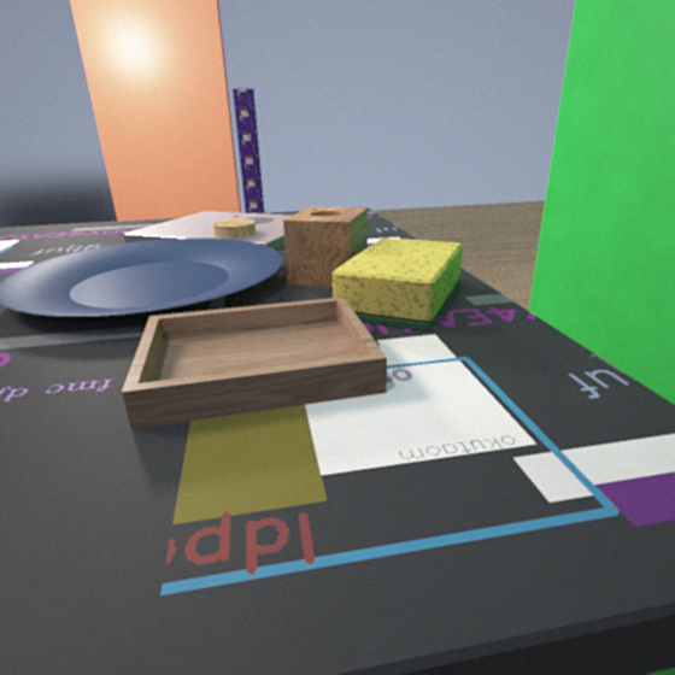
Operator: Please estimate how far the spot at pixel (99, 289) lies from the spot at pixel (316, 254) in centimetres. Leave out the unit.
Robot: 18
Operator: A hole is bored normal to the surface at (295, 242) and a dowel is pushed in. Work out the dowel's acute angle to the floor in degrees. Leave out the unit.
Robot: 0
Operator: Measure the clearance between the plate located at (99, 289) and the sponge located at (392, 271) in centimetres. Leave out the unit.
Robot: 6
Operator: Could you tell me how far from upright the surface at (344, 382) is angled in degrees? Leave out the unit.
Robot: 0
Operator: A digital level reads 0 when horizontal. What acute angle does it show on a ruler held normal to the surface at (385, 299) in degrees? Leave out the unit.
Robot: 0
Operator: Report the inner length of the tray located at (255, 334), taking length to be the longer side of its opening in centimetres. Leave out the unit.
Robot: 11
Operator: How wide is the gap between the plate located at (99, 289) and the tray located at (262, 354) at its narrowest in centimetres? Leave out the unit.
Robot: 2
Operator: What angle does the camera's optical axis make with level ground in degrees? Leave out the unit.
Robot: 24
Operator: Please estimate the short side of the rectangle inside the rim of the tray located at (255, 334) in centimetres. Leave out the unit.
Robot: 8
